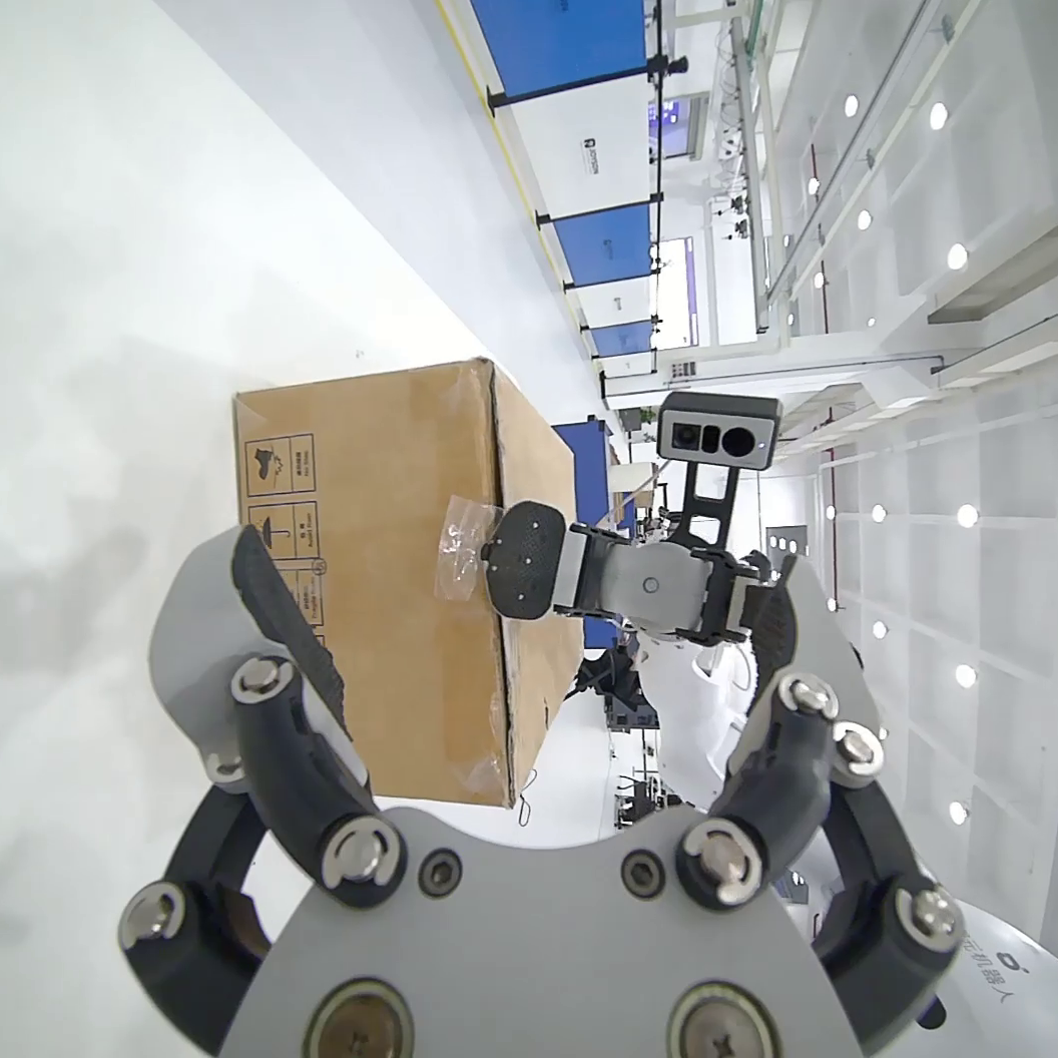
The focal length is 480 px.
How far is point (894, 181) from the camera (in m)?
5.770
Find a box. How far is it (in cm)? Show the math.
Location: (353, 472)
Edge pixels: (398, 373), (427, 798)
Size in pixels = sqrt((427 - 398)^2 + (798 - 373)^2) = 426 px
True size: about 23.2 cm
Distance from the camera = focal length * true size / size in pixels = 480 * 23.2 / 426 = 26.1 cm
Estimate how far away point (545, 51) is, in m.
2.617
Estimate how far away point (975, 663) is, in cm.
652.1
